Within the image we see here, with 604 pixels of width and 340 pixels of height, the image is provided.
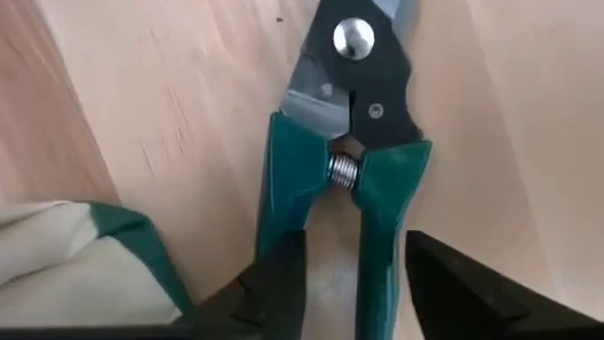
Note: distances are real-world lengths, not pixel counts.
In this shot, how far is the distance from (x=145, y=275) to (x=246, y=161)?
51 millimetres

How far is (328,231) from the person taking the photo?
128 millimetres

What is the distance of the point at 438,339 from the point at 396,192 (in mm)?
41

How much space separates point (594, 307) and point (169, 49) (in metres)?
0.170

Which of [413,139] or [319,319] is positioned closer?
[413,139]

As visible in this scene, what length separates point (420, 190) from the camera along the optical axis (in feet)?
0.403

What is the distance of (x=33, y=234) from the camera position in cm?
12.4

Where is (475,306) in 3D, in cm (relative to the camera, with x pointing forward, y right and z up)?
(6.4, 3.1, -2.5)

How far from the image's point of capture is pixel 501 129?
0.384 ft

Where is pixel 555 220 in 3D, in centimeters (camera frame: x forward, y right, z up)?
(11.6, 8.4, -1.7)

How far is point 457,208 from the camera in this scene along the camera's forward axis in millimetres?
121

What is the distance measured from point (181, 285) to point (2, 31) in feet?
0.371

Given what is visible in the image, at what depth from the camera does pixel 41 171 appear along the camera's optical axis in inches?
5.71

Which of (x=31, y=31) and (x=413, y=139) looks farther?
(x=31, y=31)

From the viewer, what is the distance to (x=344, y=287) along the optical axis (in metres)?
0.130

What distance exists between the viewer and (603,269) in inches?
4.53

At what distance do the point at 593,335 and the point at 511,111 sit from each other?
9.3 centimetres

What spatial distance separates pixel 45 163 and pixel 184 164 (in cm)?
5.5

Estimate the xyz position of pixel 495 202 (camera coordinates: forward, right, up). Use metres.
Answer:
(0.119, 0.065, -0.011)

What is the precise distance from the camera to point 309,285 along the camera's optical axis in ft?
0.432

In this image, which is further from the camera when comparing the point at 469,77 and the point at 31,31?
the point at 31,31
